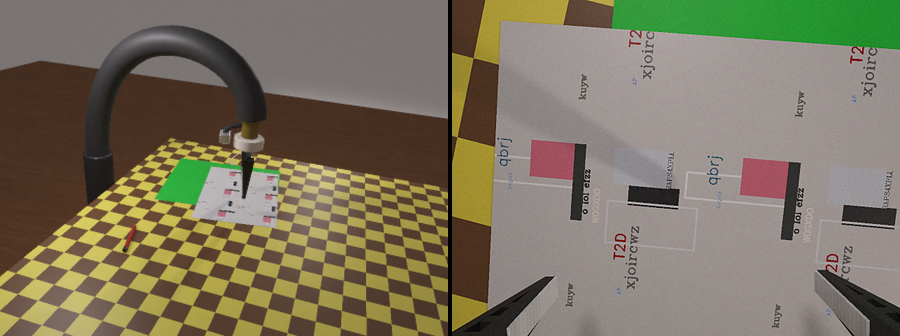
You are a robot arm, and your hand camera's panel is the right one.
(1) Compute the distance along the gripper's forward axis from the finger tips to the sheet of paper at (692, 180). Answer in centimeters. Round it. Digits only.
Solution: 4
